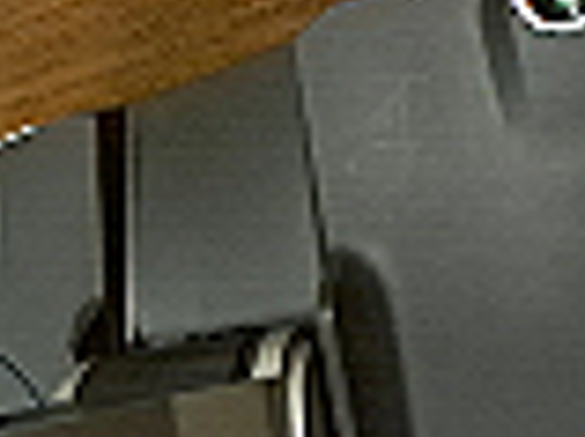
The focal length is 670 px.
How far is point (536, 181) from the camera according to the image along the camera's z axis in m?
0.447

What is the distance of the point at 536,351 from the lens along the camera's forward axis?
16.71 inches

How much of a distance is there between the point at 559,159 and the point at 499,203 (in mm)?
41

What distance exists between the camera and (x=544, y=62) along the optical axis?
45.8 cm

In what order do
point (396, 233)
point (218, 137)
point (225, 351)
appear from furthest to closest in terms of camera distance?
point (218, 137)
point (396, 233)
point (225, 351)

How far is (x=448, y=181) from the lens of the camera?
46.2 cm

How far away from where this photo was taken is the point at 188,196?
1.900 ft

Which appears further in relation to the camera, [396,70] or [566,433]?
[396,70]

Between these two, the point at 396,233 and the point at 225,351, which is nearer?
the point at 225,351

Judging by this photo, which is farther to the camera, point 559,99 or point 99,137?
point 99,137

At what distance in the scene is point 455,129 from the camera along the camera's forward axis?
1.537ft

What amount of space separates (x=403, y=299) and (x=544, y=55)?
6.84 inches

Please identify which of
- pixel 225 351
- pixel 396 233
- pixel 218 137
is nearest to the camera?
pixel 225 351

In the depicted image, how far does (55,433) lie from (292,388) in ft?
0.562

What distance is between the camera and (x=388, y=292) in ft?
1.481

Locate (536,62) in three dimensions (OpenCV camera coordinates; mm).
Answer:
(147, -96, 460)

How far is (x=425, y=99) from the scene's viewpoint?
47.8 centimetres

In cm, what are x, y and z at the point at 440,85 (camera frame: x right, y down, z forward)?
(9.5, -8.8, 47.8)

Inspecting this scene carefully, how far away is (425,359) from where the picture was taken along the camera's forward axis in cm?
43.5

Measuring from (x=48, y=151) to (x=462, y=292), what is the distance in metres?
0.384

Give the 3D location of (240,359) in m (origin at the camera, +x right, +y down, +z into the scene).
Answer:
(-0.031, 0.083, 0.393)

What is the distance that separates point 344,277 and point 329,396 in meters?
0.088

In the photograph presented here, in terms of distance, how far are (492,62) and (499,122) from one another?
4.0 centimetres
